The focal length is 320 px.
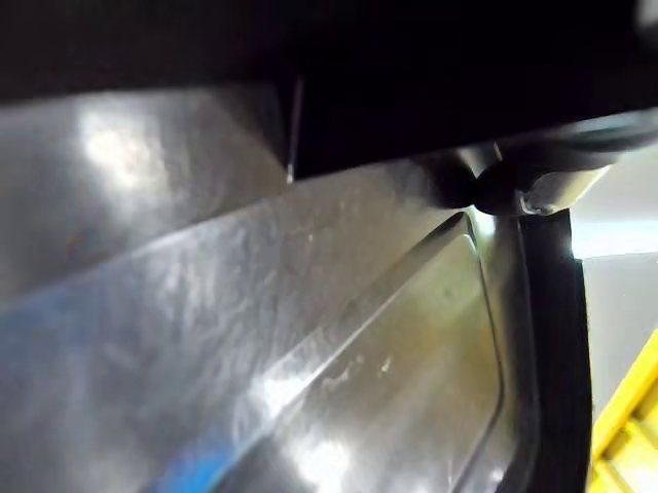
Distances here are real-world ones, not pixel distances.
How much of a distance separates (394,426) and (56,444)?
0.08 m

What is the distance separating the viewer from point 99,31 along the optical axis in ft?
0.14

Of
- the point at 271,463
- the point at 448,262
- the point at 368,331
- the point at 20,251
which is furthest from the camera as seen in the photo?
the point at 448,262

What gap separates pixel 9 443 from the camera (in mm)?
38

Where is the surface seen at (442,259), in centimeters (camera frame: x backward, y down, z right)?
(-12.1, -0.2, 4.0)

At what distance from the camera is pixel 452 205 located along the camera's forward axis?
0.12 metres

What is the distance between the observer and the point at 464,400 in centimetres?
13.0

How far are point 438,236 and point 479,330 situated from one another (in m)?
0.05

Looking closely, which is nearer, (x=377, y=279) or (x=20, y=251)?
(x=20, y=251)

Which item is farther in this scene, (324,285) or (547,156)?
(547,156)

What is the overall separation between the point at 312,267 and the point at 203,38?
45 millimetres

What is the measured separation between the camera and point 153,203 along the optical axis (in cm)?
4.8

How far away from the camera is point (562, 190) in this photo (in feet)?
0.35

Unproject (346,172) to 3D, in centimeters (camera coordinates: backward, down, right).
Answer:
(-7.7, -2.3, 0.2)

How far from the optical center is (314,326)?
0.236 feet

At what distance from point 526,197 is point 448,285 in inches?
1.58

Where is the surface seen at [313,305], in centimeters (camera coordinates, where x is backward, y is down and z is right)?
(-7.2, 0.9, -0.5)

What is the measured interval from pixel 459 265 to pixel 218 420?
0.10 meters

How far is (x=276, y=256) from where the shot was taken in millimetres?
64

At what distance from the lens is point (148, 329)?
4.9cm

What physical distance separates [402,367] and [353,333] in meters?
0.03

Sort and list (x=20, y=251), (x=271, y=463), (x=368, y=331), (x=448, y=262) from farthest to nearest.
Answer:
(x=448, y=262) > (x=368, y=331) > (x=271, y=463) > (x=20, y=251)

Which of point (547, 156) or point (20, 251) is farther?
point (547, 156)
